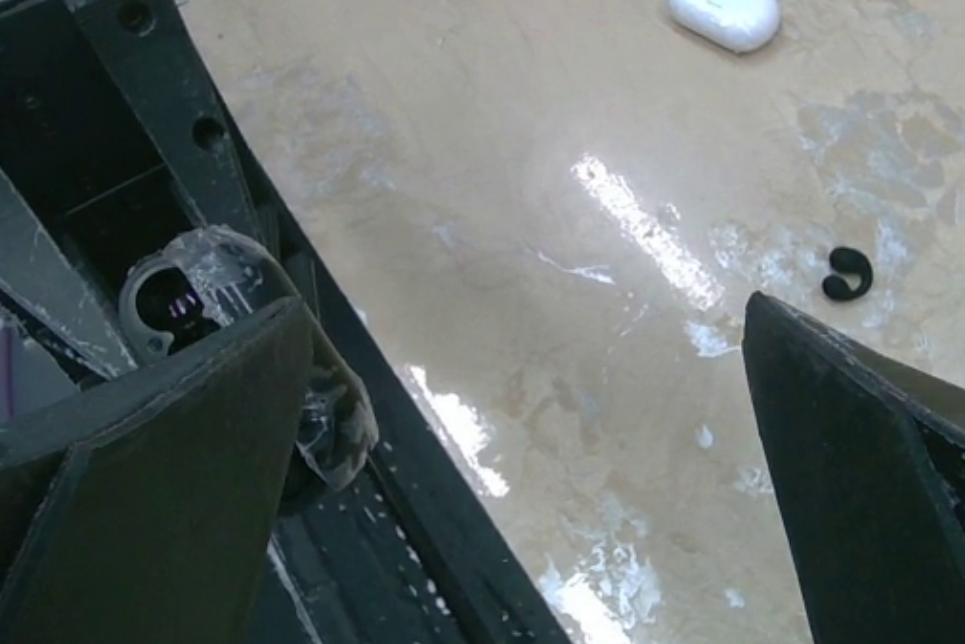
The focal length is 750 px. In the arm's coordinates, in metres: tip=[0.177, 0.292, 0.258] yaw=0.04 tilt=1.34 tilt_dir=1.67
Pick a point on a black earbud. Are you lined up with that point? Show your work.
Black earbud: pixel (849, 262)
Where the gripper would land, going straight down: (662, 473)
Error right in the image ≈ 0.099 m
Error up in the image ≈ 0.093 m
Image right, in the arm's axes = (cos(yaw), sin(yaw)) = (cos(0.04), sin(0.04)) = (0.999, 0.040)
Image up, in the arm's axes = (-sin(yaw), cos(yaw)) = (-0.040, 0.999)
Move = error right * image right + error up * image up = 0.099 * (0.999, 0.040) + 0.093 * (-0.040, 0.999) = (0.095, 0.097) m
Target = tip + move = (0.177, 0.292) + (0.095, 0.097) = (0.272, 0.389) m
Length of the move = sqrt(0.095^2 + 0.097^2) = 0.136 m
Lined up (within 0.02 m)? 0.136 >= 0.02, so no
